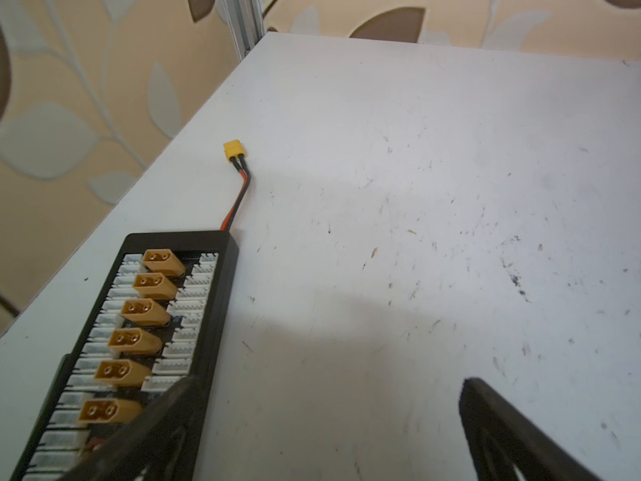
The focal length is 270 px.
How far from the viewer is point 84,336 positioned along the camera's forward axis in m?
0.14

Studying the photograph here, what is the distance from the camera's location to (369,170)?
0.717 ft

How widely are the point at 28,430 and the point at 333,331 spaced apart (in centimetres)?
15.8

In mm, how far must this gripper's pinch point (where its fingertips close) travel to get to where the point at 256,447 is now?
60

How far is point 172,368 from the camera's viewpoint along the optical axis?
0.435ft

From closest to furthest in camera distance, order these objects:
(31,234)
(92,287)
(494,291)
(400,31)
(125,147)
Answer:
(494,291) < (92,287) < (31,234) < (125,147) < (400,31)

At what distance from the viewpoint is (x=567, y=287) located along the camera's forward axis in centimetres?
15.4

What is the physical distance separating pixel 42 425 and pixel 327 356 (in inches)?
5.11

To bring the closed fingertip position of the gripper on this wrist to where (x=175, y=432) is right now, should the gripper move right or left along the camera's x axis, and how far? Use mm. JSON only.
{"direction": "left", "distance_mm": 48}

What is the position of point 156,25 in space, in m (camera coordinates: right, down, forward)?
(-0.168, -0.207, 0.281)

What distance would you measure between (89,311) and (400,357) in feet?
0.62

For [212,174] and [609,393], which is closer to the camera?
[609,393]

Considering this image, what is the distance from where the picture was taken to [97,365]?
136mm

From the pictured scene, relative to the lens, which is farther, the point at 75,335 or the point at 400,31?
the point at 400,31

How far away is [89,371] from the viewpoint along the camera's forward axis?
0.439ft

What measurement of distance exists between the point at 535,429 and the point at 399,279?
0.10 m

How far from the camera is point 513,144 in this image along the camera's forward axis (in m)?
0.22

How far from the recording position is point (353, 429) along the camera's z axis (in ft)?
0.42

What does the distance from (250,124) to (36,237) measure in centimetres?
19.4

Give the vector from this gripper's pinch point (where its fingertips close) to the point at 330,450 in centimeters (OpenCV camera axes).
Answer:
(0.1, 4.0, 2.8)

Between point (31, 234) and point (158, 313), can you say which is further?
point (31, 234)

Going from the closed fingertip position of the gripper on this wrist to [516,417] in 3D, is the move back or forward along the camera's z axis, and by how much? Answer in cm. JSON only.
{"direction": "back", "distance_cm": 2.5}

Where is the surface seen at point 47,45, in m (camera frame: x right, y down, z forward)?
(-0.202, -0.135, 0.206)

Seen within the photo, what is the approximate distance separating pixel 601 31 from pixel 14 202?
592 mm

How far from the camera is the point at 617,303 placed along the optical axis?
14.7 cm

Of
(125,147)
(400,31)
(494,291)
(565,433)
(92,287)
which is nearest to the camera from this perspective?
(565,433)

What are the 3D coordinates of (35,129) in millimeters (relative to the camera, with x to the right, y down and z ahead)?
(-214, -78, 209)
